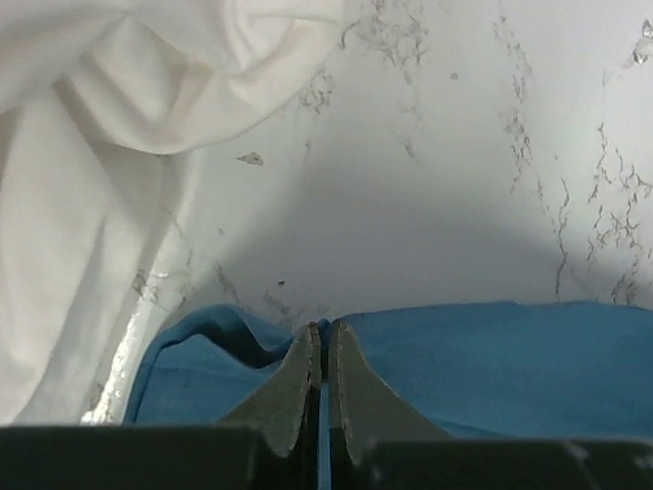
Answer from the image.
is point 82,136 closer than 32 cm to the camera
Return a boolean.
True
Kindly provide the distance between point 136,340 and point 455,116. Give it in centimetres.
19.1 cm
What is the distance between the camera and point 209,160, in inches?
9.4 in
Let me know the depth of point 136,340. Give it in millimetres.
251 mm
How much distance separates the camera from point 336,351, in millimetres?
117 mm
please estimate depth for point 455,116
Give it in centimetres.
25.0 cm
